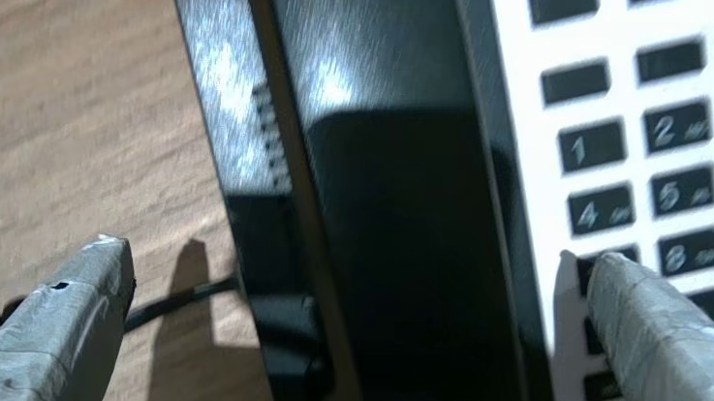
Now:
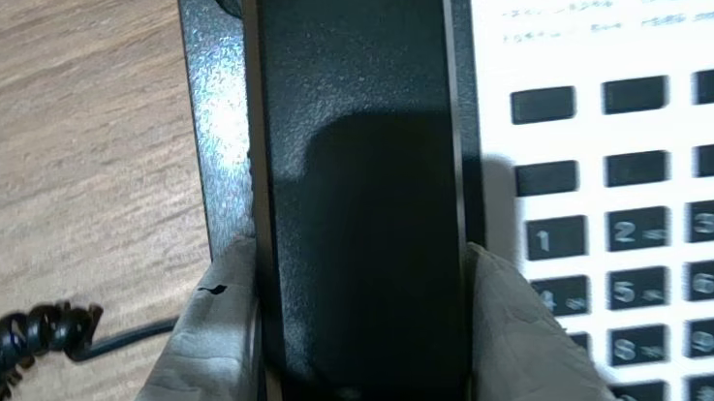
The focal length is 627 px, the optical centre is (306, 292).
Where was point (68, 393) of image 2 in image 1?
hidden
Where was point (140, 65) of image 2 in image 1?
out of view
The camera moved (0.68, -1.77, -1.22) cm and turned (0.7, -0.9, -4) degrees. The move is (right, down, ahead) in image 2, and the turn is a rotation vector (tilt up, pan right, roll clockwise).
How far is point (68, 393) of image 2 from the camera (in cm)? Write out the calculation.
Match in image 1: hidden, so can't triangulate
Estimated depth ~ 21.1 cm
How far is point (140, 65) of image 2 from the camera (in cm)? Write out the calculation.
Match in image 1: out of view, so can't triangulate
Estimated depth ~ 20.3 cm
